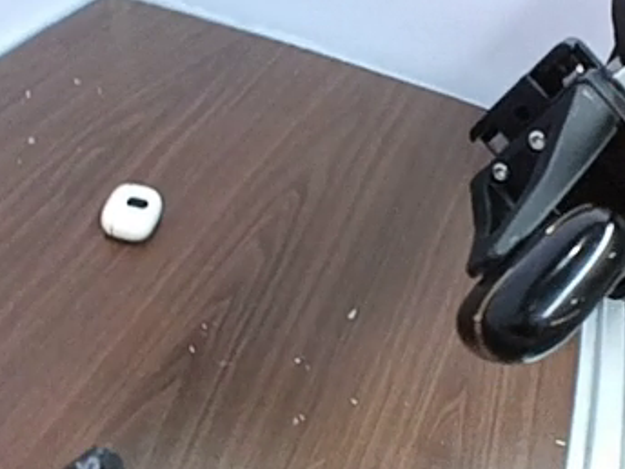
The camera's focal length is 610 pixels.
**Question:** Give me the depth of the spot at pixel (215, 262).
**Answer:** 19.2 in.

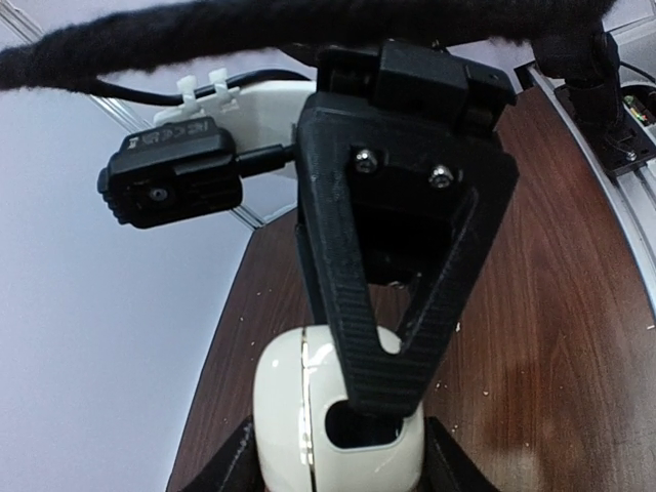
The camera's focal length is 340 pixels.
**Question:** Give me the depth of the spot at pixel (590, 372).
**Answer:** 8.2 in.

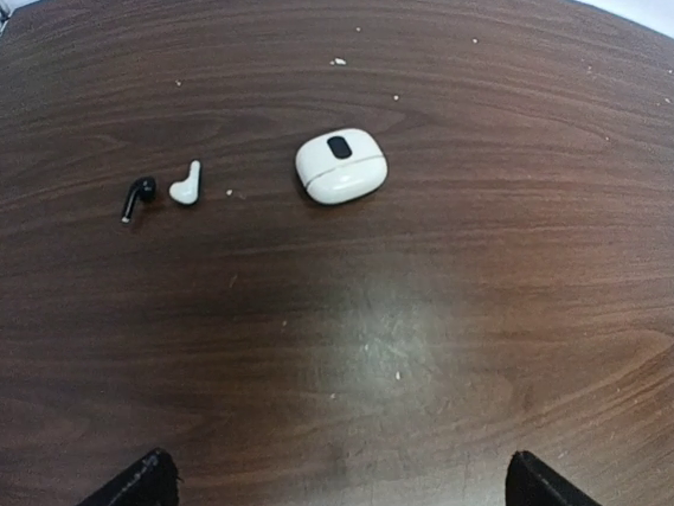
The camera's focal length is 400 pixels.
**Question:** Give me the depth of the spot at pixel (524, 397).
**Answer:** 8.7 in.

